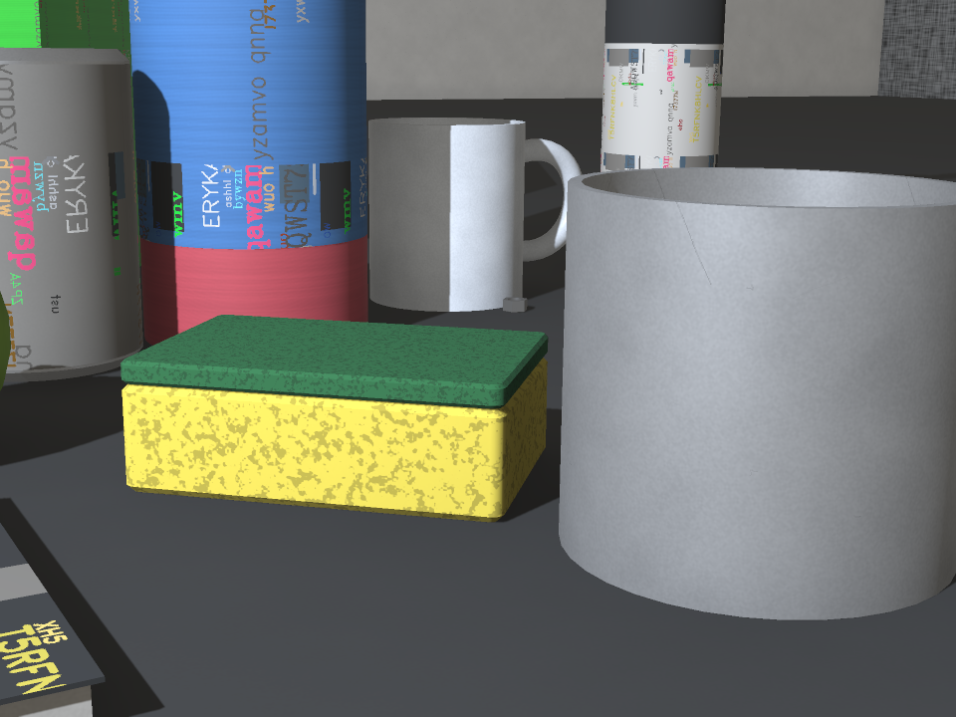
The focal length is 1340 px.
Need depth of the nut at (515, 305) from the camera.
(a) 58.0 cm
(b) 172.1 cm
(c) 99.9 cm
a
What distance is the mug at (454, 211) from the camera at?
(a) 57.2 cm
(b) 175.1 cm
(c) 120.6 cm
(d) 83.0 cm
a
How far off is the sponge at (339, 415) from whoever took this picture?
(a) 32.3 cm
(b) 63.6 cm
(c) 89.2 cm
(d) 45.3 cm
a
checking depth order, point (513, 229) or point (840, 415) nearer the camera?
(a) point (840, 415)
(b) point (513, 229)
a
